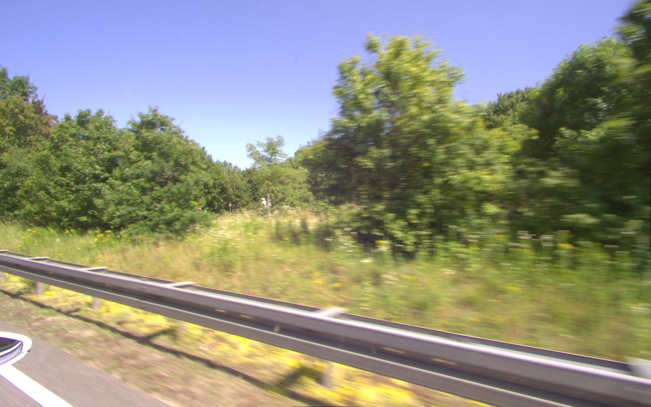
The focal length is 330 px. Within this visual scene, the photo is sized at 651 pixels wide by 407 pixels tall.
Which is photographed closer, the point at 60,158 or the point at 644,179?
the point at 644,179

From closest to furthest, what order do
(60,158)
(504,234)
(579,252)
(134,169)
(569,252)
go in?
(569,252)
(579,252)
(504,234)
(134,169)
(60,158)

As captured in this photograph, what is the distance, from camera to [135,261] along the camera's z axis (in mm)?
8699

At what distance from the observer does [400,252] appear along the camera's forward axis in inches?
274

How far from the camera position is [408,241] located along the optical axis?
20.5 feet

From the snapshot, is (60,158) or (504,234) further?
(60,158)

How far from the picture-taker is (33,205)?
1462 cm

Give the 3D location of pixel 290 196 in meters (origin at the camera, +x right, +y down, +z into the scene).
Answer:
(-3.29, -1.19, 31.23)

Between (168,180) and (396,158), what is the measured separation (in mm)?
8424

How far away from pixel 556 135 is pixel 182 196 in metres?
20.7

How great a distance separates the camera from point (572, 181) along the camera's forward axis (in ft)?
16.3

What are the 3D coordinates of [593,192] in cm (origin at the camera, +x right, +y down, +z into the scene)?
(437, -27, 543)

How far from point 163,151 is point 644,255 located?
13587 millimetres

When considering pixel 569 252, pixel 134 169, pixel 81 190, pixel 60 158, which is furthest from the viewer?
pixel 60 158

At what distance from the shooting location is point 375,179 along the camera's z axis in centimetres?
817

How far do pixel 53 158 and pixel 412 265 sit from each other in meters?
16.2

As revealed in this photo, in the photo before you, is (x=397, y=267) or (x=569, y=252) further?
(x=397, y=267)

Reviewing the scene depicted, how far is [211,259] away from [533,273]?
21.1 feet

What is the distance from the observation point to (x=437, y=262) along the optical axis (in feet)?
20.2

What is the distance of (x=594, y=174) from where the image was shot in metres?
5.86

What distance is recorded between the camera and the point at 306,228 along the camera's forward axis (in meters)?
9.46

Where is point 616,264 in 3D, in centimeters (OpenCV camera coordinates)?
(378, 68, 432)

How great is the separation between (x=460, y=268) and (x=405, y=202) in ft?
5.86
